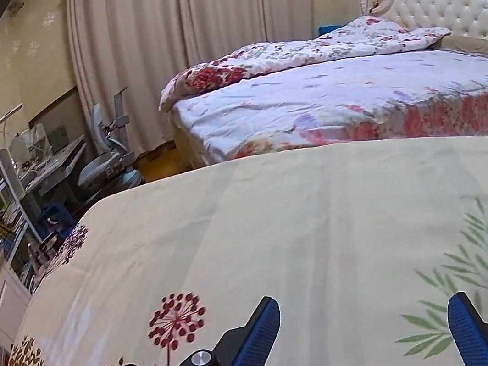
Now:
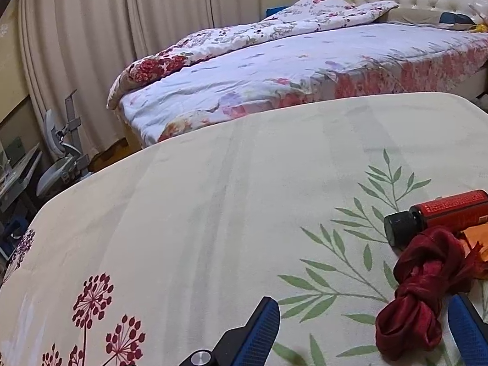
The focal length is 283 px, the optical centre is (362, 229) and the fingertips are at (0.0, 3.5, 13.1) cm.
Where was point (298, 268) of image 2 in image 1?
[418, 308]
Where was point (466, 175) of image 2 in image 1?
out of view
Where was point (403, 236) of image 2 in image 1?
out of view
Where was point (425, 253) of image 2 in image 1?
out of view
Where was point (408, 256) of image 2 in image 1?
out of view
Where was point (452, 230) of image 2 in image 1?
out of view
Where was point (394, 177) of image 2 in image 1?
out of view
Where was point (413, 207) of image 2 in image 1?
out of view
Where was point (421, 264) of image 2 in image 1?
out of view
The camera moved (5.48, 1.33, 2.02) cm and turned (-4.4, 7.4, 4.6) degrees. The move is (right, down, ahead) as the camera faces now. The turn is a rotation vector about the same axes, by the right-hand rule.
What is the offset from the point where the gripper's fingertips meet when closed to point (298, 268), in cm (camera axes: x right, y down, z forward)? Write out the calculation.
Match in image 1: (418, 308)
Lens distortion: small
Corrected for the turn = (418, 308) rotated by (4.4, -7.4, -4.6) degrees = (385, 281)
Parallax in x = 385 - 298 = 87 px
Pixels from centre = 385 - 362 = 23 px
Depth = (focal length * move right - pixels from centre * move ahead) / parallax = (283 * 5.48 - 23 * 2.02) / 87 = (1550.84 - 46.46) / 87 = 1504.38 / 87 = 17.3 cm
Right of the camera = (x - centre x) * depth / focal length = (298 - 362) * 17.3 / 283 = -3.9 cm
Down from the camera = (y - centre y) * depth / focal length = (268 - 229) * 17.3 / 283 = 2.4 cm
From the fingertips = (right, down, depth) - fingertips = (-3.9, 2.4, 17.3) - (0.0, 3.5, 13.1) = (-3.9, -1.1, 4.2) cm
Is that point where the fingertips would close? no
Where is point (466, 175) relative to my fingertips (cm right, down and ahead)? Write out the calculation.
Match in image 1: out of view, so can't triangulate
Estimated depth ≈ 22.4 cm
Right of the camera ≈ 8.7 cm
Down from the camera ≈ -4.5 cm
From the fingertips = (right, down, depth) - fingertips = (8.7, -4.5, 22.4) - (0.0, 3.5, 13.1) = (8.7, -8.0, 9.3) cm
Is that point where the fingertips would close? no
